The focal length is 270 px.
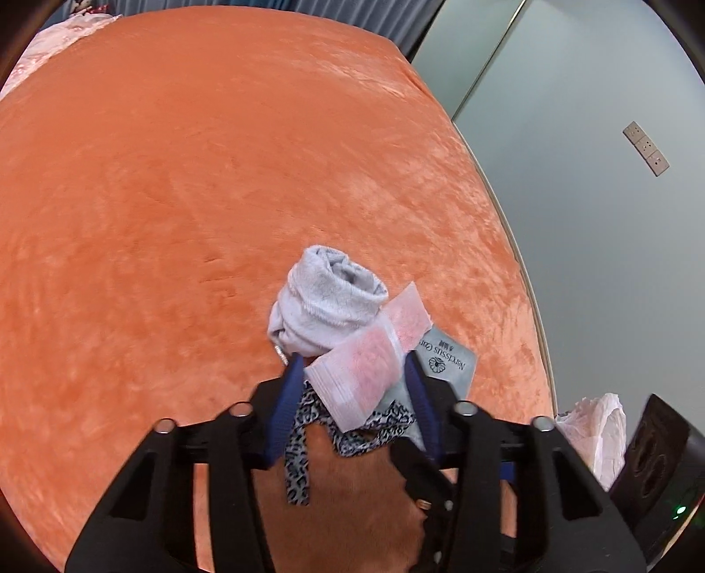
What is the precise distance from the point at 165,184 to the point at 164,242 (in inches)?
2.48

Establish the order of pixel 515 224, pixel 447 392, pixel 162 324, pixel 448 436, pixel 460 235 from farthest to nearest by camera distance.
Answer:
1. pixel 515 224
2. pixel 460 235
3. pixel 162 324
4. pixel 447 392
5. pixel 448 436

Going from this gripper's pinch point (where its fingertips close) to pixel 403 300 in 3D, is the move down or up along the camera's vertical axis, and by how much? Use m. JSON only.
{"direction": "up", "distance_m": 0.026}

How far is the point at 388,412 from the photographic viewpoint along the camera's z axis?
0.148 meters

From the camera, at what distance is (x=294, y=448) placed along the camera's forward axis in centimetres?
13.5

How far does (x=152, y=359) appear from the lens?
4.95 inches

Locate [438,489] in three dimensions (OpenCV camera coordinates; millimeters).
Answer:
(36, 87, 88)

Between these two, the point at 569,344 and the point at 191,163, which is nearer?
the point at 191,163

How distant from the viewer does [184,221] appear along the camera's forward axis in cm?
17.1

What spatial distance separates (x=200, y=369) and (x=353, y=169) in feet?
0.745

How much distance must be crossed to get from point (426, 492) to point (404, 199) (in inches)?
9.96

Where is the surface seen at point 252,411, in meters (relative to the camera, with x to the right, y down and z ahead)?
(-0.032, 0.040, 0.075)

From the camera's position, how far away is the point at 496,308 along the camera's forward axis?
250 millimetres

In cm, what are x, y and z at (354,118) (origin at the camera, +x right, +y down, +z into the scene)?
(0.2, -22.5, 31.5)

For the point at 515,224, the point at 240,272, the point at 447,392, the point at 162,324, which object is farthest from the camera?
the point at 515,224

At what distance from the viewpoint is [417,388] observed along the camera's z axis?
0.318 ft

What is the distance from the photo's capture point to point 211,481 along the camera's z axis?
0.046 metres

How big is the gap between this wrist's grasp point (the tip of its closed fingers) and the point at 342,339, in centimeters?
1.1

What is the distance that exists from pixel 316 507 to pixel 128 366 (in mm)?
142

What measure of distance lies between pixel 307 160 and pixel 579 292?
113.5cm

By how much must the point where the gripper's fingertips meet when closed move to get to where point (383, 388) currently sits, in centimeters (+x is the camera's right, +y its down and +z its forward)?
(1.6, 1.8, 0.5)

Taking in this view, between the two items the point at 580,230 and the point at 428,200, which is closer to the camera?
the point at 428,200

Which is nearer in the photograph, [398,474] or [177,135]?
[398,474]

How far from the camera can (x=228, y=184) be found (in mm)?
200

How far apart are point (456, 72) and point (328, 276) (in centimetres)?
201.8

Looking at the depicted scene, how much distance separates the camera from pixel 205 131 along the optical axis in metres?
0.217

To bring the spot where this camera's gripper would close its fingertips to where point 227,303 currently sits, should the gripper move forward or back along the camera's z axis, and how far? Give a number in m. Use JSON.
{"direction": "forward", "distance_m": 0.030}
